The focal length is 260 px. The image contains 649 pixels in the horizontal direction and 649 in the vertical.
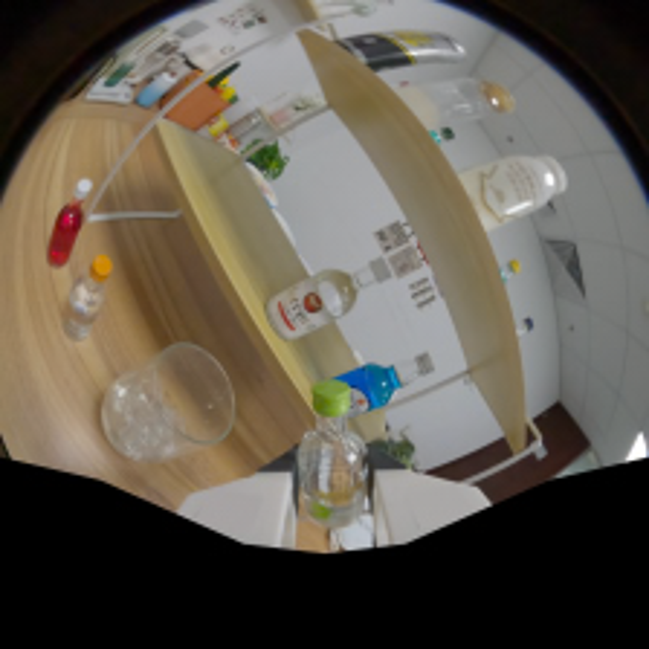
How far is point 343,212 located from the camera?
1806mm

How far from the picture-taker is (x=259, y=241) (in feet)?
0.801

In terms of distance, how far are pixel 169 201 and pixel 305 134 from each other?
5.970 ft

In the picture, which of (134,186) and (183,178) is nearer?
(183,178)

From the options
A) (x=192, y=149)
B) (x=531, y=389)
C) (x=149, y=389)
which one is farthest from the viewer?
(x=531, y=389)

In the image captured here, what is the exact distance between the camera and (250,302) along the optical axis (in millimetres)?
181

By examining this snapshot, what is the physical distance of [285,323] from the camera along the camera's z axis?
0.190 meters

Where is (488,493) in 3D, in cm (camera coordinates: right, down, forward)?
(165.7, 170.2, 169.4)

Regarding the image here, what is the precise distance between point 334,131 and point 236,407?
210.0cm

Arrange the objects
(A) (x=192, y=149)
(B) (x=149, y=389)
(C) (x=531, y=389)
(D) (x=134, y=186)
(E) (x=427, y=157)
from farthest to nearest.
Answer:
(C) (x=531, y=389)
(D) (x=134, y=186)
(A) (x=192, y=149)
(E) (x=427, y=157)
(B) (x=149, y=389)

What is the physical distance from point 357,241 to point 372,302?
19.59 inches

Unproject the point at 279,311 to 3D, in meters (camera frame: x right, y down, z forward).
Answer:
(-0.034, -0.011, 0.189)

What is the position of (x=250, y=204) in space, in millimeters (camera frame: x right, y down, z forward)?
(-87, -144, 266)

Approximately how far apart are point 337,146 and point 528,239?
183.8 cm

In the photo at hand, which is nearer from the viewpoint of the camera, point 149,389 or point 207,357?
point 149,389

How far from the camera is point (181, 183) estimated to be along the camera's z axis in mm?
150

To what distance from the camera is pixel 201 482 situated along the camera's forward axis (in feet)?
0.705

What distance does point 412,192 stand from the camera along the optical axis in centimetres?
21.1

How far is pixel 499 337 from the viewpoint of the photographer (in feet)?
0.536

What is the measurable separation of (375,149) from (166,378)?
0.309 m

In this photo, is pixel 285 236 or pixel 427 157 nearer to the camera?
pixel 427 157

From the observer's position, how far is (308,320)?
0.614 ft

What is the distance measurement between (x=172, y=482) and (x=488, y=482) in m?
2.886
